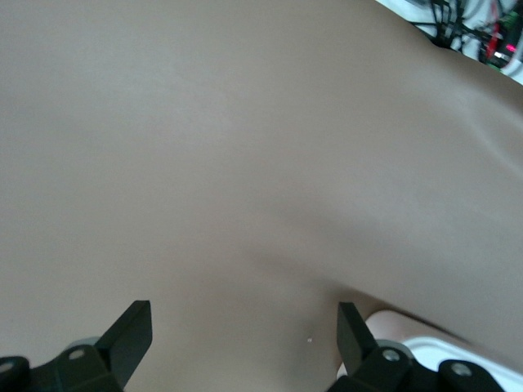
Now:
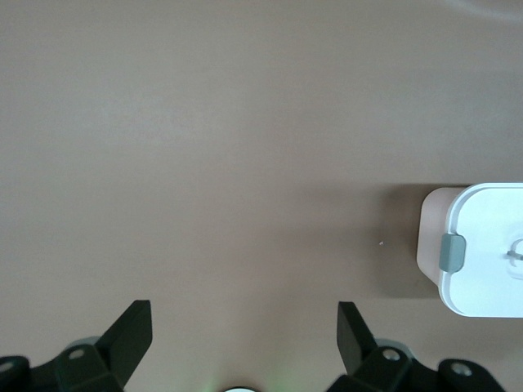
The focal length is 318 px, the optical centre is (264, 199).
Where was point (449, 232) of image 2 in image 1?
hidden
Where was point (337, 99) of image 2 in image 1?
[327, 176]
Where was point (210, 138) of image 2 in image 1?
[177, 158]
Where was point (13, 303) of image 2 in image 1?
out of view
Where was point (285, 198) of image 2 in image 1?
[230, 254]
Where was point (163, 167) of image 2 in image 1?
[113, 166]
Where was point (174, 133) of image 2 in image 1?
[140, 135]
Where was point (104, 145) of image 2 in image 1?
[56, 113]
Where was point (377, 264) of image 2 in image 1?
[295, 359]
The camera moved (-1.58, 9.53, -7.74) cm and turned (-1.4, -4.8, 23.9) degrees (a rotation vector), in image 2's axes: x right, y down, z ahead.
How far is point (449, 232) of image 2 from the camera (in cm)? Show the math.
In image 1: hidden, so can't triangulate
Estimated depth ~ 52.9 cm
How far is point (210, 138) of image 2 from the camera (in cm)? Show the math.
In image 1: (177, 158)
Lens distortion: small
With the camera's turn undone = (177, 158) rotated by (1.4, 4.8, -23.9) degrees = (194, 184)
Parallax in y = 184 - 138 = 46 px
Pixels from centre = 184 - 199 = -15 px
Depth = (focal length * move down - pixels from centre * move ahead) / parallax = (318 * 9.53 - (-15) * (-7.74)) / 46 = (3030.54 - 116.1) / 46 = 2914.44 / 46 = 63.4 cm
